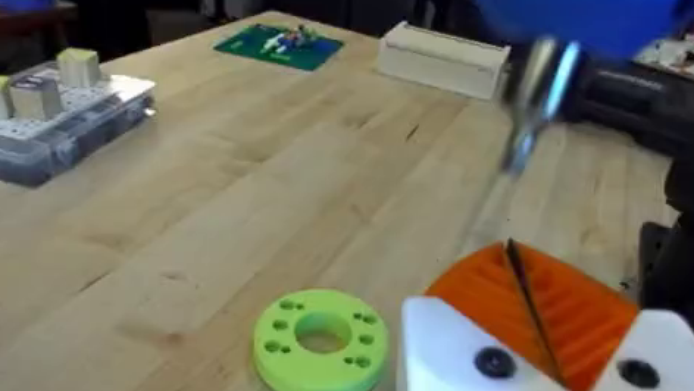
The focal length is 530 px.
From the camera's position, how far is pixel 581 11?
0.233 feet

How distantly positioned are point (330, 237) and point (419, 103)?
34.9 cm

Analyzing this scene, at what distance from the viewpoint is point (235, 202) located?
499mm

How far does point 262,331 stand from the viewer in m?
0.339

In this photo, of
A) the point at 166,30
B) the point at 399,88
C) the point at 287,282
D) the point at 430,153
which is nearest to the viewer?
the point at 287,282

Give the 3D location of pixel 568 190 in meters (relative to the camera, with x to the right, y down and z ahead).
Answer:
(0.247, -0.006, 0.584)

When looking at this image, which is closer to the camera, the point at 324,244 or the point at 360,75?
the point at 324,244

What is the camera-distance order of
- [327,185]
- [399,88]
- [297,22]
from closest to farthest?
1. [327,185]
2. [399,88]
3. [297,22]

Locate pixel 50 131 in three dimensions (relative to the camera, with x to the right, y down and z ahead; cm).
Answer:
(-26.8, -5.7, 50.8)

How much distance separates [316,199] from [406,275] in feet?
0.427

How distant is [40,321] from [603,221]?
19.74 inches

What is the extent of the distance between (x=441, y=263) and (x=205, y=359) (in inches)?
8.14

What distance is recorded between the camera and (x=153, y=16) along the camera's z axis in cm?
256.2

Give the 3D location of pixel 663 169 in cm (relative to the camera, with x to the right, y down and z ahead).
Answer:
(40.1, -3.3, 65.8)

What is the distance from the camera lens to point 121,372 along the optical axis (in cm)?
33.1

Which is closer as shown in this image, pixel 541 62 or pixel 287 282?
pixel 541 62

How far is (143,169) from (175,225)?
10.1 centimetres

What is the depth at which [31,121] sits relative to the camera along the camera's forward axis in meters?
0.517

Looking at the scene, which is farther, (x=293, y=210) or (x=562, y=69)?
(x=293, y=210)

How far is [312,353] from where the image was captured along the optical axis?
32.7cm

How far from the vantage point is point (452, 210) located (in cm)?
52.3

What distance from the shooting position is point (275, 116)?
0.668m

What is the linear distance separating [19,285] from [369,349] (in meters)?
0.251
